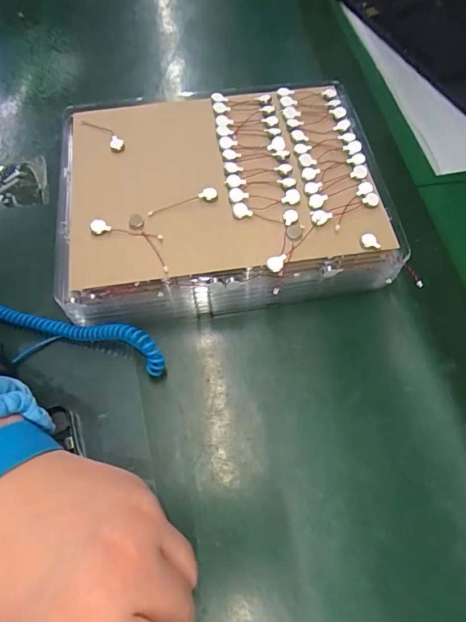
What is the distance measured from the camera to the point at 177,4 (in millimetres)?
389

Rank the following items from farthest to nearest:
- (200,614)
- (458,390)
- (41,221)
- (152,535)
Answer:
(41,221) → (458,390) → (200,614) → (152,535)

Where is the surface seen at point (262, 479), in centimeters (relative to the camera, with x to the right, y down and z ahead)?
(1.7, 9.4, 22.3)

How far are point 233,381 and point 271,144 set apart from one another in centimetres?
15.9

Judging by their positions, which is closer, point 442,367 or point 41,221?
point 442,367

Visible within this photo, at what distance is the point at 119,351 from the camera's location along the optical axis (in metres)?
0.273

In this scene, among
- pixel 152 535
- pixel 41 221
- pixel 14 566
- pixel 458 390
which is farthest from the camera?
pixel 41 221

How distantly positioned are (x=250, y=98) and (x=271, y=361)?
189mm

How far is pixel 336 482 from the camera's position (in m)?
0.221

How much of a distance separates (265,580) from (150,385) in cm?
12.2

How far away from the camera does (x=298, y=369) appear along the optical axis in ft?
0.815

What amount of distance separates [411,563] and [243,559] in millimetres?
86

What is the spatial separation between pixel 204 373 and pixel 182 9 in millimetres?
351

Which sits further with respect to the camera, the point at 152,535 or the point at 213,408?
the point at 213,408

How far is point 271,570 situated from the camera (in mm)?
205

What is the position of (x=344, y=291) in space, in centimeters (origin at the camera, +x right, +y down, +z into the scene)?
(7.4, -1.3, 26.6)

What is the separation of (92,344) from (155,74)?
0.246 m

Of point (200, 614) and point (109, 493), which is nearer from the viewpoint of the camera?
point (109, 493)

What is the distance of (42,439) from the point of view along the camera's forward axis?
18.6 centimetres

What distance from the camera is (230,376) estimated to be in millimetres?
249

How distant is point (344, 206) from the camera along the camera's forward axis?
0.251 m

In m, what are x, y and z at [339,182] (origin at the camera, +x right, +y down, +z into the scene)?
(0.069, -0.083, 0.258)

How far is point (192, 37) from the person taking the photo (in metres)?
0.401
